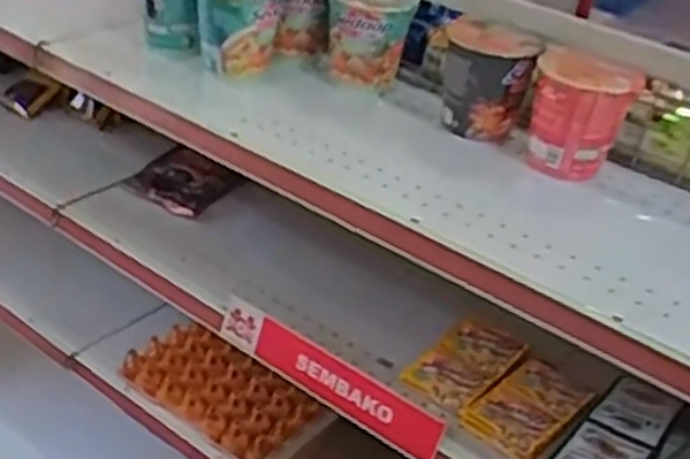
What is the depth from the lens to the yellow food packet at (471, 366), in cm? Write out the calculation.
Edge pixels: (427, 397), (502, 330)
Physical size across the line of sight ~ 12.1 cm
Size in the image = sqrt((502 - 427)**2 + (397 - 330)**2) = 101 px
Focal length ~ 860 px
Depth = focal length * physical size / size in the image = 860 * 12.1 / 101 = 103.0 cm
